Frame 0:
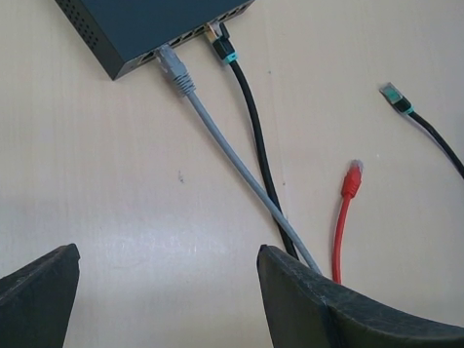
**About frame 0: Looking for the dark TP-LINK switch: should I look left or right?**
left

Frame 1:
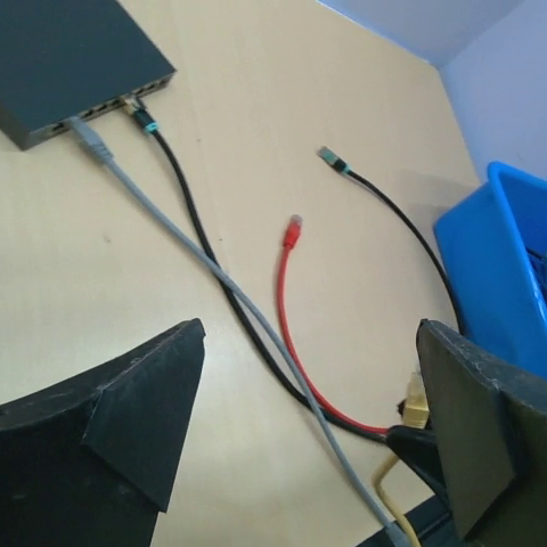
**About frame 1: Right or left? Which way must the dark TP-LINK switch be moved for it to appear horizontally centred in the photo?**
right

